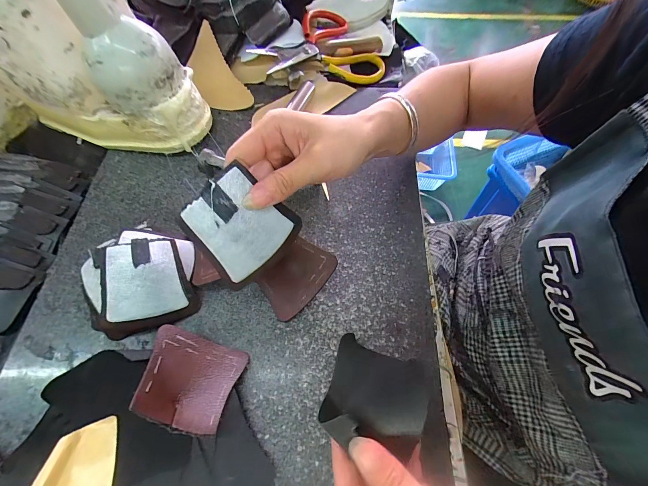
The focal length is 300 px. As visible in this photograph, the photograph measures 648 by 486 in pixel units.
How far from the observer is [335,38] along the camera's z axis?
486 millimetres

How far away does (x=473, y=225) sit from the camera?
0.490 meters

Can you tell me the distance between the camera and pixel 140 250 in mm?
271

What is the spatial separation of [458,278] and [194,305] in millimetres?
331

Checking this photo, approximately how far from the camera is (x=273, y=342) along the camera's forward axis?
28.7 centimetres

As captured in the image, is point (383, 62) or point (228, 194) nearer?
point (228, 194)

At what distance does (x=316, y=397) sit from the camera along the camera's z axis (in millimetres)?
265

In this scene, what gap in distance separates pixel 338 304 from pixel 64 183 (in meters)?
0.376

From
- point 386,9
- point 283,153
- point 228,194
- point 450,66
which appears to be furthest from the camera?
point 386,9

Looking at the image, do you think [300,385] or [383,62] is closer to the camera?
[300,385]

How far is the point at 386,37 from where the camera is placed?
20.22 inches

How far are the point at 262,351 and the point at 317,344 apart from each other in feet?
0.168

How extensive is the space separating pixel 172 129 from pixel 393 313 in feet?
1.061

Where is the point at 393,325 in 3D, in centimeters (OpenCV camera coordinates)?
(6.8, 8.0, 29.3)

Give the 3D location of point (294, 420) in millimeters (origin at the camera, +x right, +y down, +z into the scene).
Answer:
(-25, 151, 257)

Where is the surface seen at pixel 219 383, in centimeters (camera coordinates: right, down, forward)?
(-8.7, 11.8, 25.4)

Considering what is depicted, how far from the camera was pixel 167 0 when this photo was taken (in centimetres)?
41.0

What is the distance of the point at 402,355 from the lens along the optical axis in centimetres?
28.1

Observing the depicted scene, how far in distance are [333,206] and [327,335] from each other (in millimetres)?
147

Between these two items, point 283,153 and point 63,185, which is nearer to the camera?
point 283,153

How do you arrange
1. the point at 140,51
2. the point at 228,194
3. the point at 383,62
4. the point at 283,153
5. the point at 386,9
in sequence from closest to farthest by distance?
the point at 228,194
the point at 283,153
the point at 140,51
the point at 383,62
the point at 386,9

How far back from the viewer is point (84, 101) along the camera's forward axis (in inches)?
13.71

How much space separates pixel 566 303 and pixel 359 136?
0.185 metres
